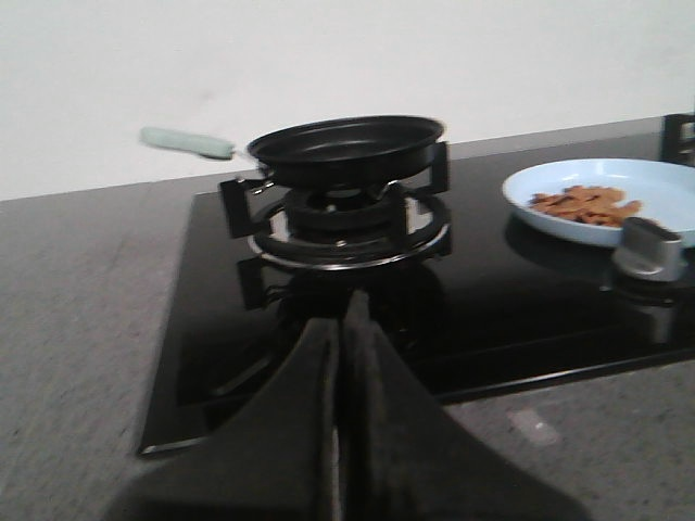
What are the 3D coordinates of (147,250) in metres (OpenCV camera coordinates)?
(-0.182, 0.012, 0.484)

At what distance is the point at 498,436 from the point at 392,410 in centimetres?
19.0

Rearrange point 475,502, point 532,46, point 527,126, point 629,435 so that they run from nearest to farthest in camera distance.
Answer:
1. point 475,502
2. point 629,435
3. point 532,46
4. point 527,126

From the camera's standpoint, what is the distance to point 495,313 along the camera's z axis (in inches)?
13.07

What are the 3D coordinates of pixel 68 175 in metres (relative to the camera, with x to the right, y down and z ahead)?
(-0.353, -0.077, 0.678)

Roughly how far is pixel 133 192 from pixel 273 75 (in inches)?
8.98

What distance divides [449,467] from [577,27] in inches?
31.37

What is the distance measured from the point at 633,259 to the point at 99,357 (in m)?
0.343

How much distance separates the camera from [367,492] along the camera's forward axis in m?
0.072

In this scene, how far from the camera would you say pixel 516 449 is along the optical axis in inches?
9.30

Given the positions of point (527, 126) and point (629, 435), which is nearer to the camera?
point (629, 435)

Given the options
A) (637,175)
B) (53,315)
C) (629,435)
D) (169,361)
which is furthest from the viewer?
(637,175)

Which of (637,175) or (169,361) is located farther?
(637,175)

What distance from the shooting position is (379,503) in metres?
0.064

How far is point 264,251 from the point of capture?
0.429m

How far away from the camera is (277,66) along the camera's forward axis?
26.65 inches

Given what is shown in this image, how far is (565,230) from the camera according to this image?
400mm

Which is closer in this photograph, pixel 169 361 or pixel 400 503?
pixel 400 503

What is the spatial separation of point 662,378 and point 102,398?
294 millimetres

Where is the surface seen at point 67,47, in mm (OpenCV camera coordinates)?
(-326, -220, 624)

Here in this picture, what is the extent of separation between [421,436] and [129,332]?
1.070 feet

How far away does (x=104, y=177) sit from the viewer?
68.8cm

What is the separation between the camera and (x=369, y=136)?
0.514m
